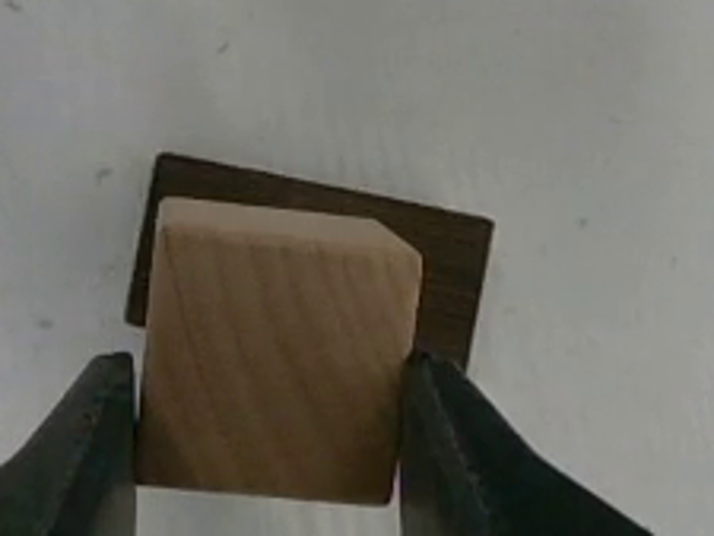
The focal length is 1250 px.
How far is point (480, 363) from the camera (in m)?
0.241
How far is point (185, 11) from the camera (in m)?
0.235
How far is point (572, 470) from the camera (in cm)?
24.3
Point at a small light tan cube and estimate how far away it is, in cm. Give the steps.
Position in the image: (277, 309)
Endpoints: (146, 339), (401, 368)
Apparent size = √((401 - 146)² + (368 - 339)²) = 257 px
True size ≈ 2.8 cm
Distance from the camera = focal length × true size / apparent size = 1250 × 2.8 / 257 = 13.6 cm
